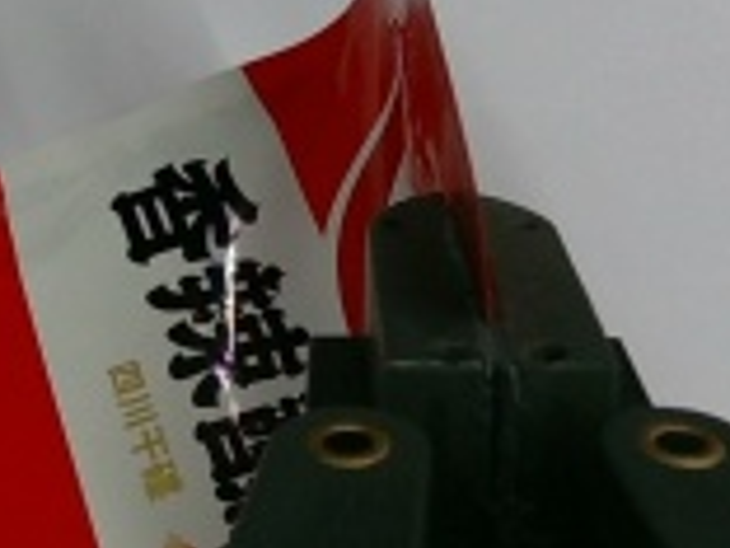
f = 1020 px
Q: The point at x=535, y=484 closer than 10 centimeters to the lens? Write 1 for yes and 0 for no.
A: 1
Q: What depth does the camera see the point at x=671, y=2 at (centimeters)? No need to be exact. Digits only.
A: 35
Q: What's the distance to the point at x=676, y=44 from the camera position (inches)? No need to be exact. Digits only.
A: 13
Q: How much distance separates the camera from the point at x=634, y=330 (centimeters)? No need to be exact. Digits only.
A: 28
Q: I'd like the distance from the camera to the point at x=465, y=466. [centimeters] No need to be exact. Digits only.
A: 8
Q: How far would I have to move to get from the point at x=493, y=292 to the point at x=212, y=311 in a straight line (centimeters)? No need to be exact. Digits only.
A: 11
